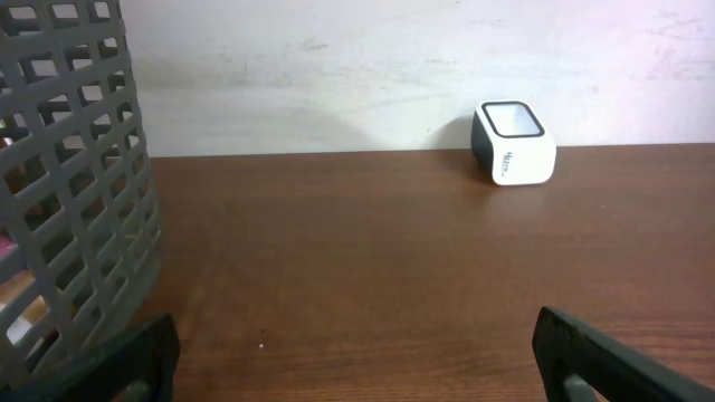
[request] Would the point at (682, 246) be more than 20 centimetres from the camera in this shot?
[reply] yes
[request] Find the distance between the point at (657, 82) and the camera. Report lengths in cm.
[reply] 58.7 centimetres
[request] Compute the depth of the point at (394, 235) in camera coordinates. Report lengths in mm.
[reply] 420 millimetres
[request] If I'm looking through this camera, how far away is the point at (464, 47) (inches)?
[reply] 21.8 inches
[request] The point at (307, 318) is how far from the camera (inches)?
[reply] 12.4 inches
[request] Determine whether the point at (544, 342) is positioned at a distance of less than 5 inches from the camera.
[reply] yes
